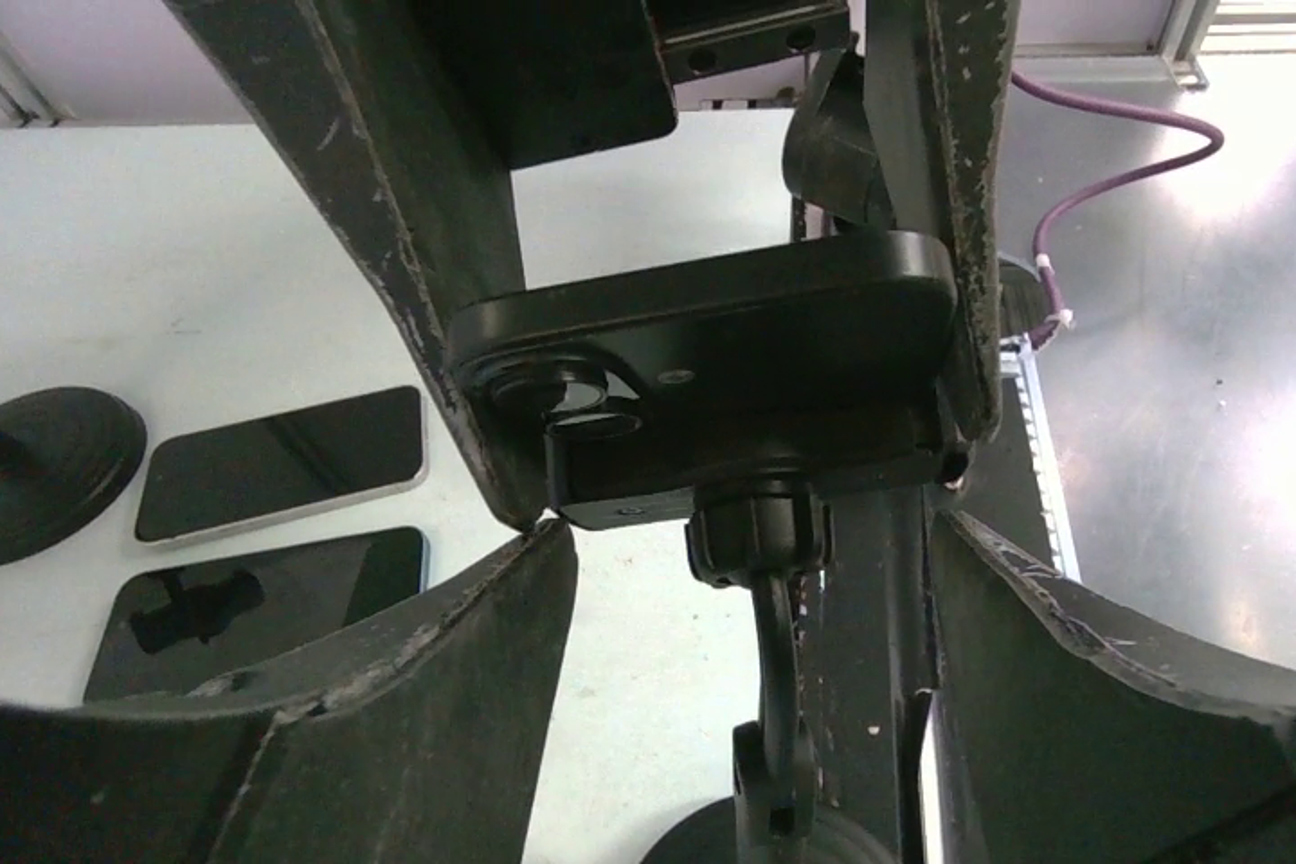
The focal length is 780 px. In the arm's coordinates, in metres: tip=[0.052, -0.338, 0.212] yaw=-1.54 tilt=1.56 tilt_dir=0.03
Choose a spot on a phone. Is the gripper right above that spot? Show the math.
Phone: at (209, 616)
Going straight down, the gripper lands at: (745, 525)
Offset right in the picture ≈ -0.268 m
Offset up in the picture ≈ 0.081 m, after correcting for the viewing angle (in raw pixels, the point is below the landing spot)
Picture right, in the arm's axes = (cos(yaw), sin(yaw)) = (cos(-1.54), sin(-1.54)) = (0.031, -1.000)
Picture up, in the arm's axes = (-sin(yaw), cos(yaw)) = (1.000, 0.031)
Move = offset right · picture right + offset up · picture up = -0.268 · (0.031, -1.000) + 0.081 · (1.000, 0.031) = (0.073, 0.271) m
Target = tip + move = (0.052, -0.338) + (0.073, 0.271) = (0.125, -0.067) m
Distance to move = √(0.073² + 0.271²) = 0.281 m
Lined up (within 0.02 m)? 0.281 ≥ 0.02, so no
